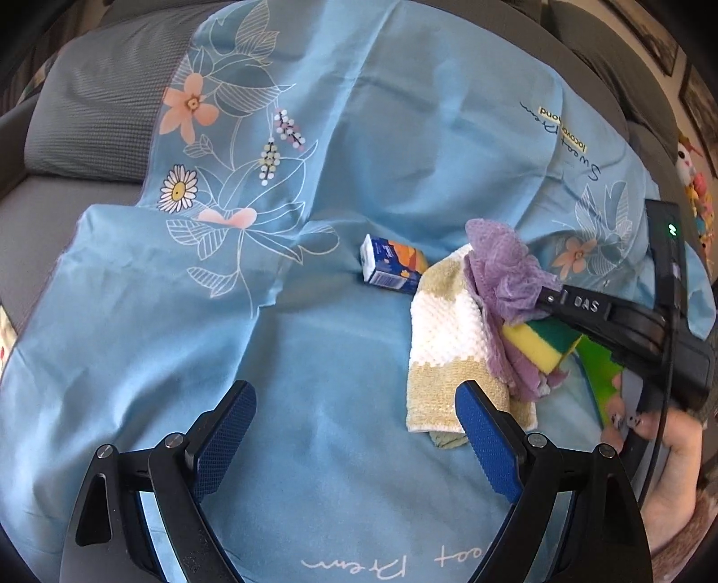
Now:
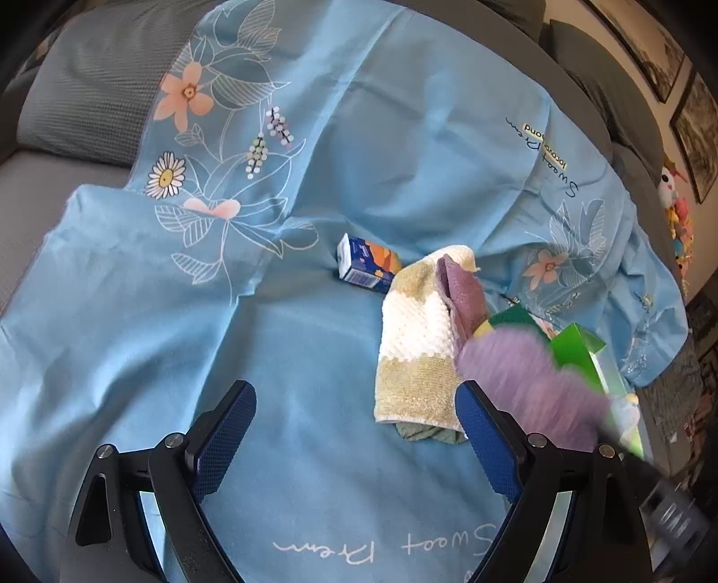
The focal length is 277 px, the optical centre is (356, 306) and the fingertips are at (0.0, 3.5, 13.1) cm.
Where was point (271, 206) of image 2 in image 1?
[288, 211]
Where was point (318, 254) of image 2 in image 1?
[341, 258]
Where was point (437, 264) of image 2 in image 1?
[465, 261]
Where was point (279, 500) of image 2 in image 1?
[307, 516]
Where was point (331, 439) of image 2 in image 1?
[361, 451]
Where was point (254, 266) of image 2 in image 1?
[273, 275]
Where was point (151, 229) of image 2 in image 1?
[164, 244]
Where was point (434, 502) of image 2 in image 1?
[469, 512]
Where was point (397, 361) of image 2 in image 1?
[429, 366]
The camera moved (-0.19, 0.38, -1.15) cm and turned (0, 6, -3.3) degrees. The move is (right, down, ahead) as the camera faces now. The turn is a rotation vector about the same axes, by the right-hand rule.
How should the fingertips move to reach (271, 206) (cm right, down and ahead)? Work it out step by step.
Same point in image 1: (288, 211)
Lens distortion: small
Corrected for the turn = (288, 211) rotated by (0, -6, 3.3) degrees = (262, 203)
Disparity in x = 262 − 271 = -9 px, too small to triangulate
Depth ≈ 31.4 cm
Right of the camera ≈ -10.5 cm
Down from the camera ≈ -12.4 cm
Offset = (right, down, depth) − fingertips = (-10.5, -12.4, 31.4) − (0.0, 3.5, 13.1) = (-10.5, -15.9, 18.3) cm
If I closed now, would that point be between the fingertips? no
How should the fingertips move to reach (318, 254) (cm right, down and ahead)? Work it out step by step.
Same point in image 1: (341, 258)
Lens distortion: small
Corrected for the turn = (341, 258) rotated by (0, -6, 3.3) degrees = (314, 256)
Disparity in x = 314 − 318 = -4 px, too small to triangulate
Depth ≈ 27.5 cm
Right of the camera = (x − centre x) × depth / focal length = (318 − 356) × 27.5 / 277 = -3.8 cm
Down from the camera = (y − centre y) × depth / focal length = (254 − 306) × 27.5 / 277 = -5.2 cm
Offset = (right, down, depth) − fingertips = (-3.8, -5.2, 27.5) − (0.0, 3.5, 13.1) = (-3.8, -8.7, 14.4) cm
If I closed now, would that point be between the fingertips? no
